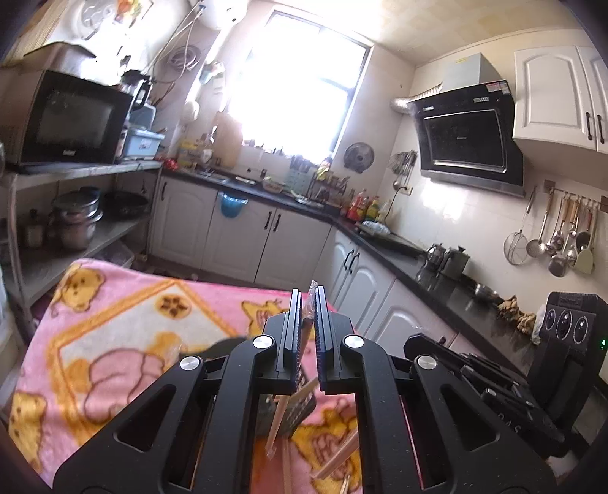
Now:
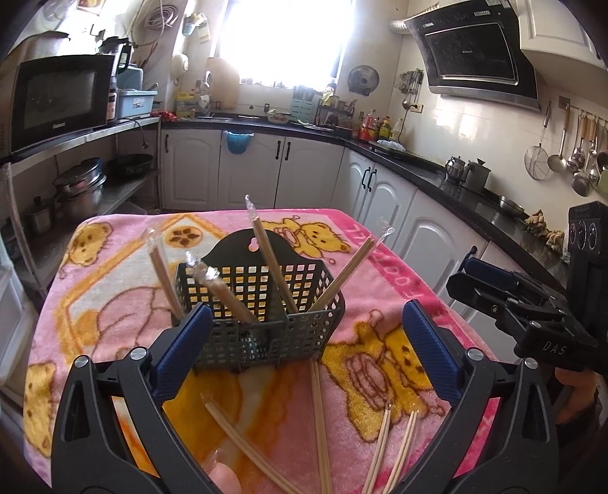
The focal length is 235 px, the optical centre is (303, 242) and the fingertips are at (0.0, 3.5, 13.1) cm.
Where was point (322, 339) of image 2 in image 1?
[294, 423]
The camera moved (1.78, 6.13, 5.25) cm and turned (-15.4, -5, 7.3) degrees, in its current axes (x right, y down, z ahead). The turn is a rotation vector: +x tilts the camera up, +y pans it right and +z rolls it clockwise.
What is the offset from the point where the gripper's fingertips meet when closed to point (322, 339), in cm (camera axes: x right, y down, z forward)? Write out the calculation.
Match in image 1: (294, 423)
Lens distortion: too large to triangulate
Depth by eye ≈ 27.0 cm
Right of the camera ≈ 2.3 cm
Down from the camera ≈ 11.9 cm
Offset = (right, down, depth) - fingertips = (2.3, 11.9, 27.0) - (0.0, 3.5, 13.1) = (2.3, 8.4, 13.9) cm
Would closing now pinch that exact spot? no
